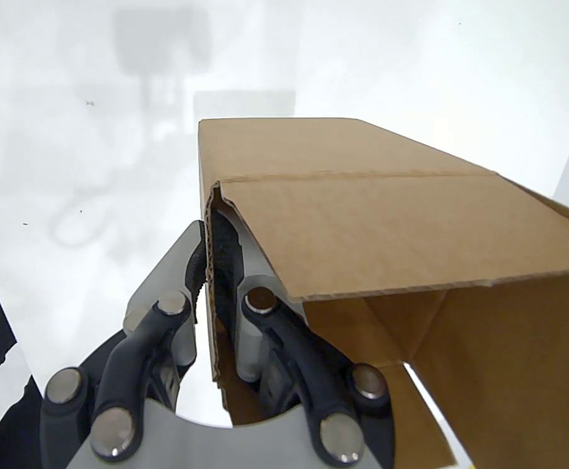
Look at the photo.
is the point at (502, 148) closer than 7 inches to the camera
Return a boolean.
false

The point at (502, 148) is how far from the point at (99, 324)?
17.8 inches

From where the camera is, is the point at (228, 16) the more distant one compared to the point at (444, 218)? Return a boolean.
true

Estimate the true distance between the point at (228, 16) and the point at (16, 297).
12.9 inches

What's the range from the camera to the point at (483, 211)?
3.4 inches

